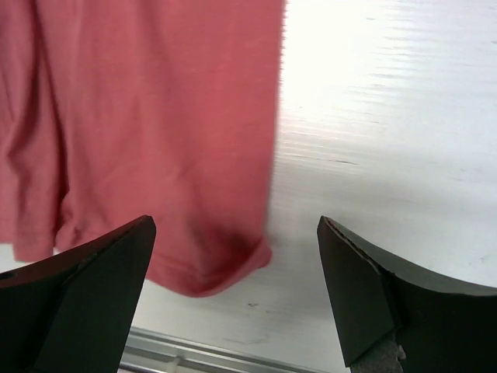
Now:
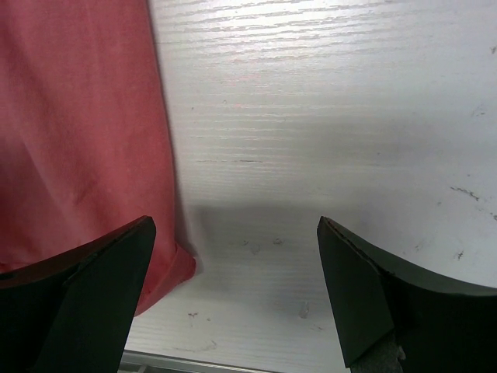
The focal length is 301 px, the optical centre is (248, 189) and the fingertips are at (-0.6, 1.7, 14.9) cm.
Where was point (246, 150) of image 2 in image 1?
[342, 151]
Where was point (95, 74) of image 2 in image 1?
[223, 64]
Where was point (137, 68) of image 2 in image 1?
[267, 64]
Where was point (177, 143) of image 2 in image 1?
[279, 137]
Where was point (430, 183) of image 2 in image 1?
out of view
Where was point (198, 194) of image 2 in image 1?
[288, 187]
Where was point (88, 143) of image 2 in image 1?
[201, 124]
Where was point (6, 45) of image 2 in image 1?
[148, 25]
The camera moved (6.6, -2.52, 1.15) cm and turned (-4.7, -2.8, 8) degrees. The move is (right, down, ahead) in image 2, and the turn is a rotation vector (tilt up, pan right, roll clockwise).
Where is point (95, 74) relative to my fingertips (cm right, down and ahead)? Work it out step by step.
Same point in image 1: (223, 64)
Lens distortion: small
With the camera's turn undone = (223, 64) rotated by (4.7, 2.8, -8) degrees = (218, 39)
Parallax in x = 218 - 95 = 123 px
Pixels from centre = 218 - 248 = -30 px
Depth = (focal length * move right - pixels from centre * move ahead) / parallax = (301 * 6.6 - (-30) * 1.15) / 123 = (1986.6 - (-34.5)) / 123 = 2021.1 / 123 = 16.4 cm
Right of the camera: about -8.5 cm
Down from the camera: about -6.3 cm
From the fingertips = (right, down, depth) - fingertips = (-8.5, -6.3, 16.4) - (-0.6, 1.7, 14.9) = (-7.9, -8.0, 1.5) cm
Between the fingers? no
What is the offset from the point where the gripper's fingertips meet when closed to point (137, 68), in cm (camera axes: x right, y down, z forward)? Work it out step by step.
Same point in image 1: (267, 64)
Lens distortion: small
With the camera's turn undone = (267, 64) rotated by (4.7, 2.8, -8) degrees = (263, 31)
Parallax in x = 263 - 137 = 126 px
Pixels from centre = 263 - 248 = 15 px
Depth = (focal length * move right - pixels from centre * move ahead) / parallax = (301 * 6.6 - 15 * 1.15) / 126 = (1986.6 - 17.25) / 126 = 1969.35 / 126 = 15.6 cm
Right of the camera = (x - centre x) * depth / focal length = (137 - 248) * 15.6 / 301 = -5.8 cm
Down from the camera = (y - centre y) * depth / focal length = (68 - 189) * 15.6 / 301 = -6.3 cm
From the fingertips = (right, down, depth) - fingertips = (-5.8, -6.3, 15.6) - (-0.6, 1.7, 14.9) = (-5.2, -8.0, 0.7) cm
Between the fingers? no
